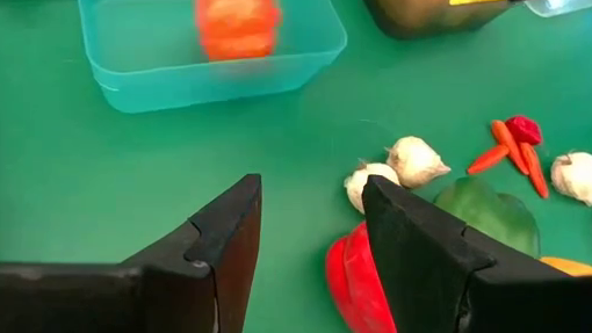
If you faced the camera, which of your ears, right or left, would be nearer to the green pepper near (492, 211)? Answer in JSON. Answer: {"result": "left"}
Is the gripper's right side, from the camera's view, the side facing the red pepper near (524, 128)? Answer in JSON. Answer: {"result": "yes"}
To reach the green pepper near (492, 211) from the image centre, should the gripper move away from or towards the image's right edge? Answer in JSON. Answer: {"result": "towards"}
